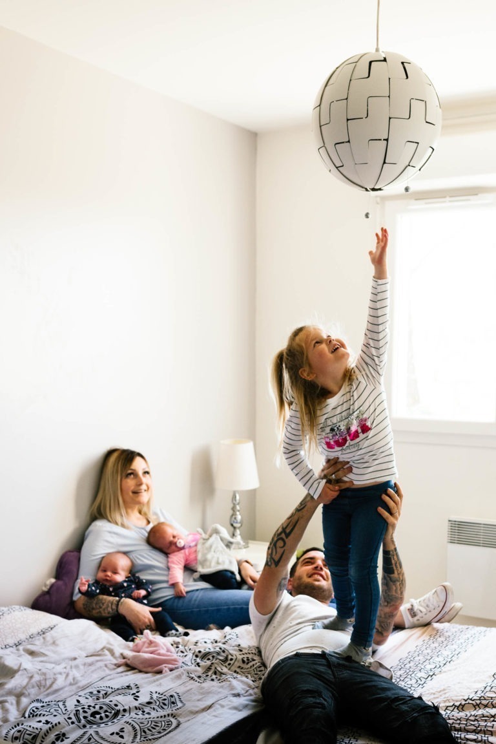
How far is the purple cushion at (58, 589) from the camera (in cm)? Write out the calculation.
Opposite edges: (68, 550), (68, 619)
Actual size: about 27.8 cm
Apparent size = 619 - 550 = 69 px
Focal length: about 750 px
Depth = focal length * actual size / apparent size = 750 * 27.8 / 69 = 302.2 cm
